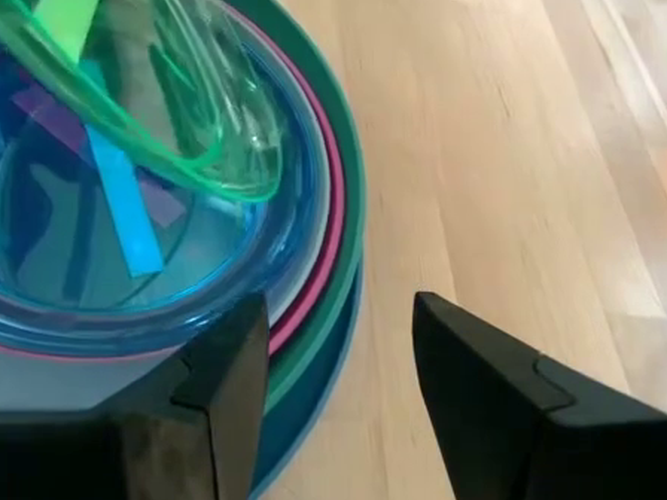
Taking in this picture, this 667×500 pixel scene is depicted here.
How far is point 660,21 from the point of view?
0.48m

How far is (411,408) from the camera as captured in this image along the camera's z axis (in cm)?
19.7

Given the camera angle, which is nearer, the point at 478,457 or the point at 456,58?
the point at 478,457

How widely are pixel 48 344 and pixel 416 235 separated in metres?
0.17

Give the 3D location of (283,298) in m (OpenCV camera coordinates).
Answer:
(-0.016, 0.015, 0.151)

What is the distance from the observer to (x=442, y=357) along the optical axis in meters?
0.09

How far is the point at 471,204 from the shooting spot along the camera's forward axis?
0.873ft

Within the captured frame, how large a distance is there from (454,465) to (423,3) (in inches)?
13.19

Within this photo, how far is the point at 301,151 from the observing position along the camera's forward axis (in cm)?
18.9

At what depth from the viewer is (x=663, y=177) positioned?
0.35 meters

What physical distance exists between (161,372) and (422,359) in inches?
2.13

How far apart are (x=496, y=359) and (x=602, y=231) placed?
26.2cm

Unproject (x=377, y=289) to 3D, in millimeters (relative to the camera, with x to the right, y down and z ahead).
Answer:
(19, 17, 217)

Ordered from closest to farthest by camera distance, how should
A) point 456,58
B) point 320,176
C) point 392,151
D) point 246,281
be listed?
point 246,281 < point 320,176 < point 392,151 < point 456,58

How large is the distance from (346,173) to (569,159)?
7.81 inches

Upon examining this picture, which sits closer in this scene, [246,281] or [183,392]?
[183,392]

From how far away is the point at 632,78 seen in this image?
1.338 ft

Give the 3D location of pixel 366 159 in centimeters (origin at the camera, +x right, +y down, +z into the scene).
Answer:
(1.7, -4.7, 25.2)

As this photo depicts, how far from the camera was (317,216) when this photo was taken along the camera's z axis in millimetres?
173

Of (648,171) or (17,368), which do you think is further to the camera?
(648,171)

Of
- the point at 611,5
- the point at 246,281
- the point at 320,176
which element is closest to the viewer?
the point at 246,281

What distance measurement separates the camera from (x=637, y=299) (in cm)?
28.1

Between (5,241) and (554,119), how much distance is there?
32.9 centimetres
